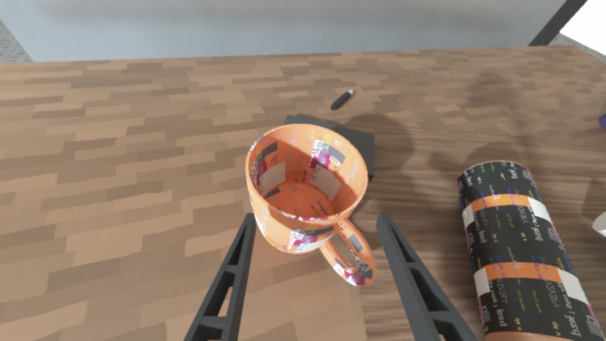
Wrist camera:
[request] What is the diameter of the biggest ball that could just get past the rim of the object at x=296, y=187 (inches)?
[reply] 2.8 inches
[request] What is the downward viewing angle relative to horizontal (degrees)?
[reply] 51 deg
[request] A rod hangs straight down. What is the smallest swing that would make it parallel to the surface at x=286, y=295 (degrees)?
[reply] 90 deg
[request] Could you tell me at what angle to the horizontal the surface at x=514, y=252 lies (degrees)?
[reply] 44 deg
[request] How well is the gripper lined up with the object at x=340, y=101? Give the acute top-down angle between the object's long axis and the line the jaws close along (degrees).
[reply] 53 deg
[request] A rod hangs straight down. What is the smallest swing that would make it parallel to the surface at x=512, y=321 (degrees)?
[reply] 24 deg
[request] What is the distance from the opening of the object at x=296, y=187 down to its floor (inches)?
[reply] 2.5 inches
